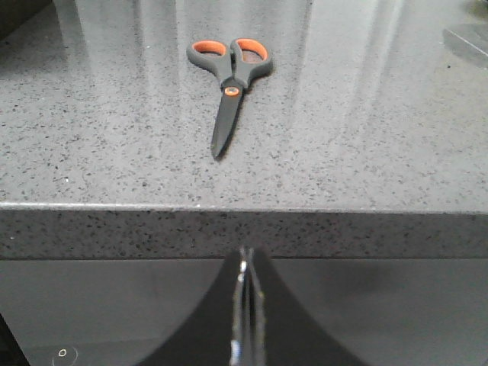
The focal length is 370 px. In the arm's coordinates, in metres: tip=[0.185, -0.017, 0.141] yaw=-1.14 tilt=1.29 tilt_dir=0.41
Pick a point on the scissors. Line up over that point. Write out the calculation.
Scissors: pixel (231, 65)
Going straight down, the gripper lands at: (245, 341)
Gap right in the image ≈ -0.007 m
Gap up in the image ≈ 0.244 m
Image right, in the arm's axes = (cos(yaw), sin(yaw)) = (cos(-1.14), sin(-1.14)) = (0.418, -0.909)
Image up, in the arm's axes = (-sin(yaw), cos(yaw)) = (0.909, 0.418)
Move = gap right · image right + gap up · image up = -0.007 · (0.418, -0.909) + 0.244 · (0.909, 0.418) = (0.219, 0.108) m
Goal = tip + move = (0.185, -0.017) + (0.219, 0.108) = (0.404, 0.091) m
Length of the move = √(0.219² + 0.108²) = 0.244 m
Lined up before moving (within 0.02 m)? 0.244 ≥ 0.02, so no
